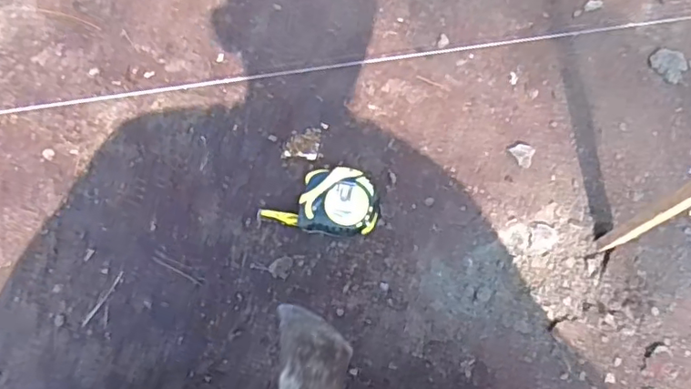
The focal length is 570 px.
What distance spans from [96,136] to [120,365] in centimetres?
24.4

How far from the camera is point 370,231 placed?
1.976 ft

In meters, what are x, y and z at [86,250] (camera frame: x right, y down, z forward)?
(-0.265, 0.057, 0.585)

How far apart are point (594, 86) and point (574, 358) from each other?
310 millimetres

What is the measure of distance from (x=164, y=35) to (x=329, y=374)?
19.56 inches

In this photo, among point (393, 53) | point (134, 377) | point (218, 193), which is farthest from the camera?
point (393, 53)

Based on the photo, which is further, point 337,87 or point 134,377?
point 337,87

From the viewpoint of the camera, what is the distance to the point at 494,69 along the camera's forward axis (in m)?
0.670

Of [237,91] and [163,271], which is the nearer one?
[163,271]

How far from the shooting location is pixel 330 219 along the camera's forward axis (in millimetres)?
570

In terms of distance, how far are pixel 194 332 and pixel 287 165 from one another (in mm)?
199

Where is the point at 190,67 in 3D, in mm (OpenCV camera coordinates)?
(-177, -145, 653)

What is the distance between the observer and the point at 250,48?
664mm

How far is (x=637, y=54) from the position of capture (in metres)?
0.678

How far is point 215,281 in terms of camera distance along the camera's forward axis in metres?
0.586

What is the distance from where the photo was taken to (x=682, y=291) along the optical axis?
0.586 meters

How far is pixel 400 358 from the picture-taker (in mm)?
562

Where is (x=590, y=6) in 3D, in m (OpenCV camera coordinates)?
(0.302, -0.231, 0.701)

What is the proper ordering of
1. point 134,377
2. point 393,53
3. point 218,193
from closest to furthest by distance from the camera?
point 134,377
point 218,193
point 393,53

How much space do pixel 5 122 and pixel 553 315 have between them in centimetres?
61.1

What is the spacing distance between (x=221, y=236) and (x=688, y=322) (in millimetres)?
487

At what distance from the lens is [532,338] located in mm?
575
